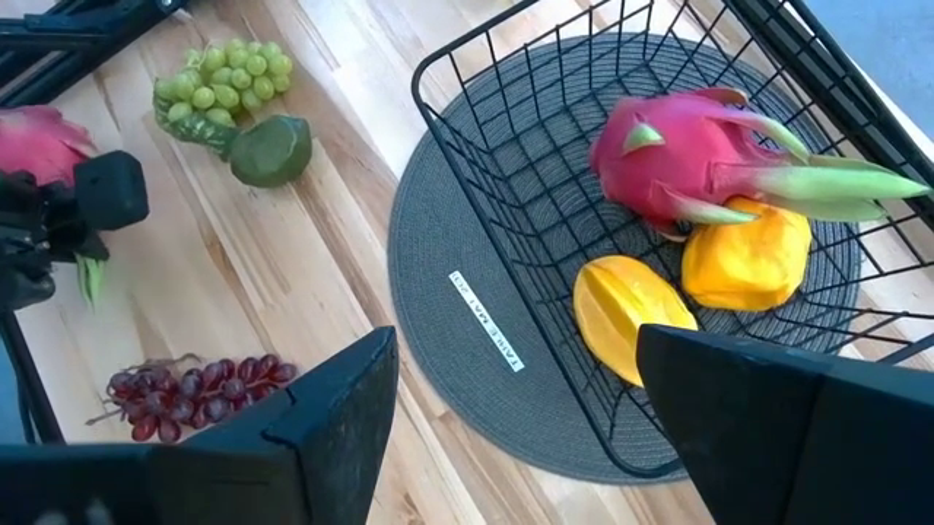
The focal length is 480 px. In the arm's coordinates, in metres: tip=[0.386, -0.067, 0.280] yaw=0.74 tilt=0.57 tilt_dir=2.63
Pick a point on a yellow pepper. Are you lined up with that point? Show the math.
Yellow pepper: at (745, 261)
Spot straight below the gripper: (552, 348)
Offset right in the picture ≈ 0.124 m
Offset up in the picture ≈ 0.056 m
Picture right, in the arm's axes = (cos(yaw), sin(yaw)) = (cos(0.74), sin(0.74)) = (0.738, 0.674)
Picture up, in the arm's axes = (-sin(yaw), cos(yaw)) = (-0.674, 0.738)
Move = offset right * picture right + offset up * picture up = 0.124 * (0.738, 0.674) + 0.056 * (-0.674, 0.738) = (0.054, 0.125) m
Target = tip + move = (0.386, -0.067) + (0.054, 0.125) = (0.440, 0.058) m
Distance to move = sqrt(0.054^2 + 0.125^2) = 0.136 m
Lined up (within 0.02 m)? 0.136 >= 0.02, so no
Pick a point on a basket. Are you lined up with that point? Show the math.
Basket: at (644, 48)
Spot straight below the gripper: (552, 348)
Offset right in the picture ≈ 0.080 m
Offset up in the picture ≈ 0.252 m
Picture right, in the arm's axes = (cos(yaw), sin(yaw)) = (cos(0.74), sin(0.74)) = (0.738, 0.674)
Picture up, in the arm's axes = (-sin(yaw), cos(yaw)) = (-0.674, 0.738)
Move = offset right * picture right + offset up * picture up = 0.080 * (0.738, 0.674) + 0.252 * (-0.674, 0.738) = (-0.111, 0.240) m
Target = tip + move = (0.386, -0.067) + (-0.111, 0.240) = (0.275, 0.173) m
Distance to move = sqrt((-0.111)^2 + 0.240^2) = 0.264 m
Lined up (within 0.02 m)? 0.264 >= 0.02, so no
